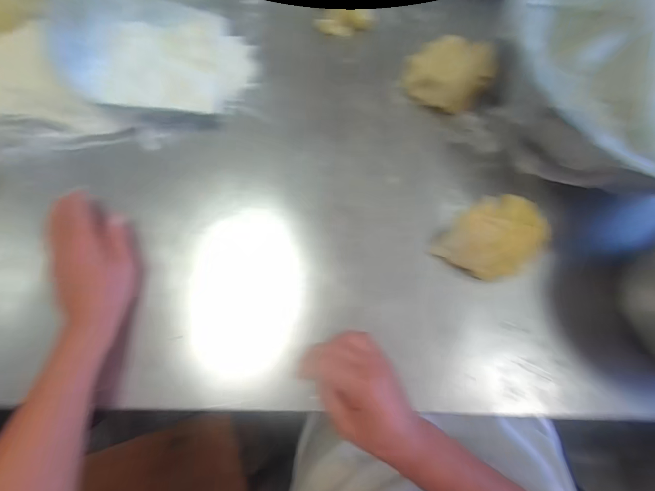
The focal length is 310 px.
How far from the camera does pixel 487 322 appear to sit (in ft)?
1.270

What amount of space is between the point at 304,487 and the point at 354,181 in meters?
0.447

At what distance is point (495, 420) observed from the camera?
0.486 meters

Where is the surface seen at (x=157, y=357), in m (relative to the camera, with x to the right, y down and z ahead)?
(-0.208, 0.136, 0.384)

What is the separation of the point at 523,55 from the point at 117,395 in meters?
0.601

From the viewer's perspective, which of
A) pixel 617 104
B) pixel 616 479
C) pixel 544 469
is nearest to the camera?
pixel 617 104

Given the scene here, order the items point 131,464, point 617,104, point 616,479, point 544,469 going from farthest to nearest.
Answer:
1. point 616,479
2. point 131,464
3. point 544,469
4. point 617,104

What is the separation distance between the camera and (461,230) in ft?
1.267

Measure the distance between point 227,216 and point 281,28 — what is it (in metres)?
0.306

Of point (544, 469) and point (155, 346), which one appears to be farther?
point (544, 469)

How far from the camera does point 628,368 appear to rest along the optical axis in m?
0.441

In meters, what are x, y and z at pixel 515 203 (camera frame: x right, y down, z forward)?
(0.231, -0.051, 0.387)

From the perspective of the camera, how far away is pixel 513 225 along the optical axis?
0.381 meters

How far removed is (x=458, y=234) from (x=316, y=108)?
27.0 cm

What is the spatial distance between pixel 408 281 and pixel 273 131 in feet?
0.943

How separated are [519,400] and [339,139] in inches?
16.00

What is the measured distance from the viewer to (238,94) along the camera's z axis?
45.7 centimetres

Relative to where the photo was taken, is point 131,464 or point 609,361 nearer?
point 609,361

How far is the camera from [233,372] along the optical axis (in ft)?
1.378

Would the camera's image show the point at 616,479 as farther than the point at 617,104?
Yes

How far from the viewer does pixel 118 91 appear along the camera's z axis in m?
0.432

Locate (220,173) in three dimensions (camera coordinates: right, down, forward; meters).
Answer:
(-0.150, -0.102, 0.441)

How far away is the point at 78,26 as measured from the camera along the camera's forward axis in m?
0.426
